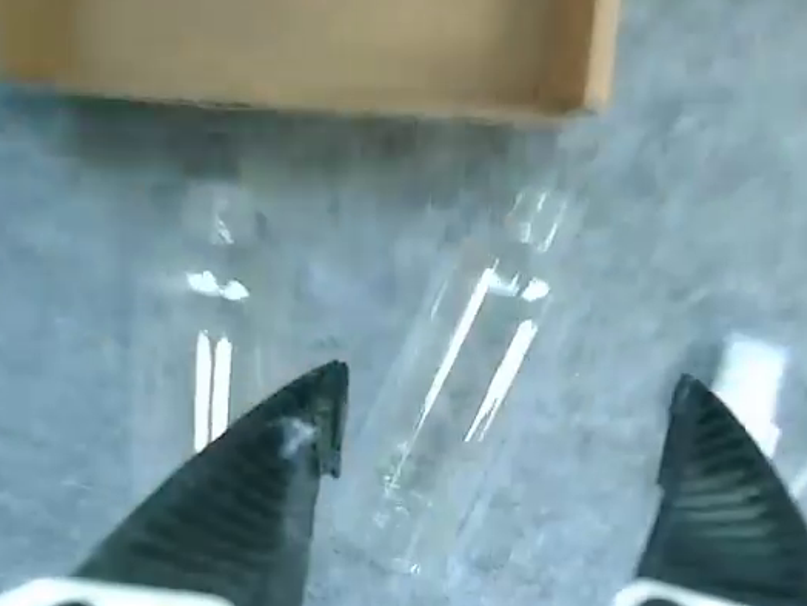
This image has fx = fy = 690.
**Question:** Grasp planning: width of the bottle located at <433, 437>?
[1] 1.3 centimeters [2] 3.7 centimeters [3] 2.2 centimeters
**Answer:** [2] 3.7 centimeters

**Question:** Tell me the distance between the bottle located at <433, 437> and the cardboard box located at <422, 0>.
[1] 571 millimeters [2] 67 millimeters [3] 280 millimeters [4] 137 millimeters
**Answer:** [4] 137 millimeters

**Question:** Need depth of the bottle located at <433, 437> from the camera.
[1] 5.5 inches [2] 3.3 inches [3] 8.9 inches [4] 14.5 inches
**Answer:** [3] 8.9 inches

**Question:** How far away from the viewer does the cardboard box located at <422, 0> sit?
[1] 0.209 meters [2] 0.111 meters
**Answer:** [1] 0.209 meters

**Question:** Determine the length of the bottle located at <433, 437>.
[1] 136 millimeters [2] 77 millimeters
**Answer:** [1] 136 millimeters

